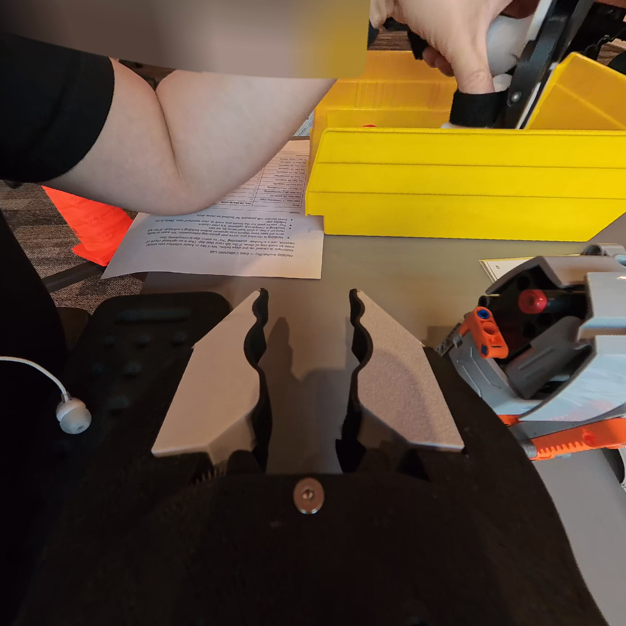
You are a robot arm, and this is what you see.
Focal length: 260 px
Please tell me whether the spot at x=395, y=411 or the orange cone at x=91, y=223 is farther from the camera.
The orange cone at x=91, y=223 lies farther out.
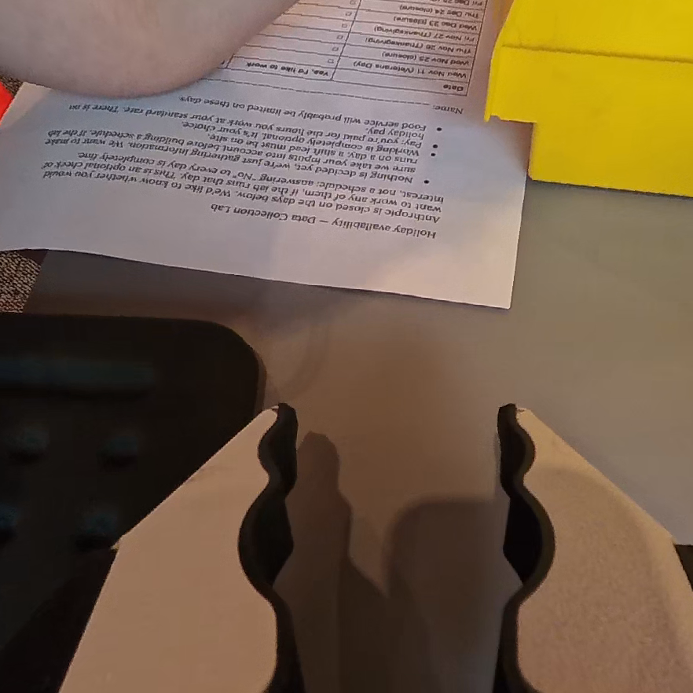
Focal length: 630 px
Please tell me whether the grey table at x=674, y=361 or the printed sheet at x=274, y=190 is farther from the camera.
The printed sheet lies farther out.
